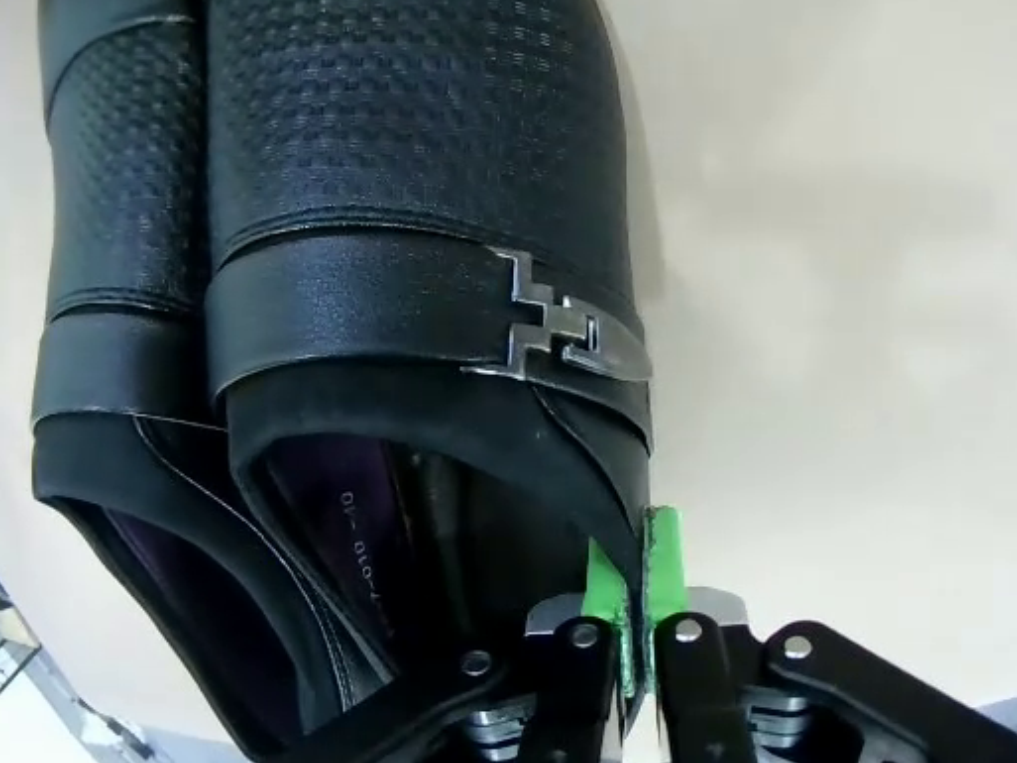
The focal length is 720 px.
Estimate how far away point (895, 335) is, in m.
0.19
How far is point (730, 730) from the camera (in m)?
0.08
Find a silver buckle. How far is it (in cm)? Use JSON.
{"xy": [591, 341], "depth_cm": 12.0}
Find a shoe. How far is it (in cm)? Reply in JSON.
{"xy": [429, 355], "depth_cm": 10.4}
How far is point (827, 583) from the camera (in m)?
0.22
